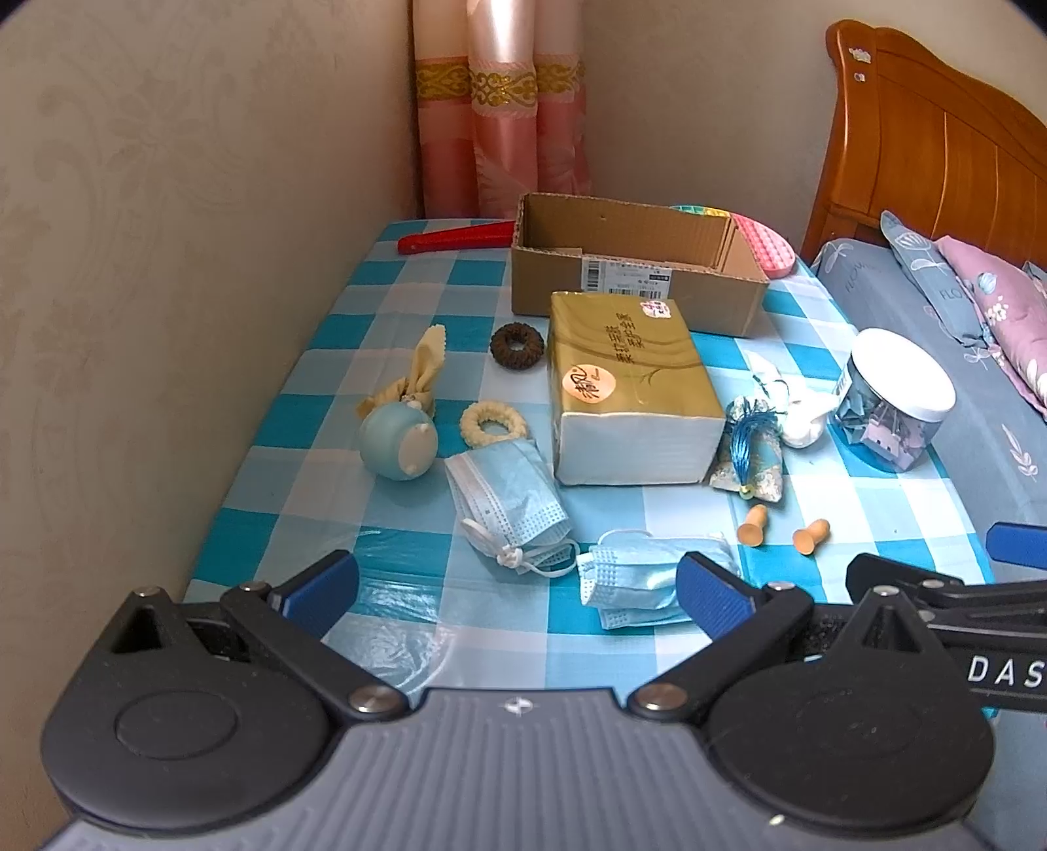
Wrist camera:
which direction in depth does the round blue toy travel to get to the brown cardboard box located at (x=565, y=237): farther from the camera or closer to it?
farther
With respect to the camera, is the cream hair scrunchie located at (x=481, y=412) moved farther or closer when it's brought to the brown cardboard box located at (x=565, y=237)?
farther
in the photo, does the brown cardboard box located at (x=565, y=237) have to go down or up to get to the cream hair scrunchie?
down
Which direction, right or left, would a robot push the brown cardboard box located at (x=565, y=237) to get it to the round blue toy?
left
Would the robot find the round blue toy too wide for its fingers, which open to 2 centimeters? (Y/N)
Y
